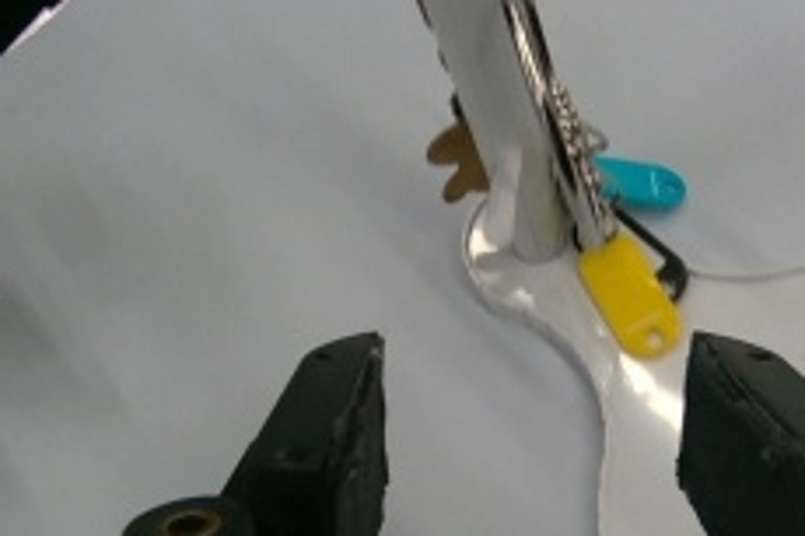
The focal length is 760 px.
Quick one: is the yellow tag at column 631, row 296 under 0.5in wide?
no
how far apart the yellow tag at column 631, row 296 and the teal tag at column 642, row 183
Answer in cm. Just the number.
4.8
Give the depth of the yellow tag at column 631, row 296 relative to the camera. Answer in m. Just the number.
0.263
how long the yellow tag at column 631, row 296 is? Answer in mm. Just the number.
42
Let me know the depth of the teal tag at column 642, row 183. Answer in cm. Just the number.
28.3
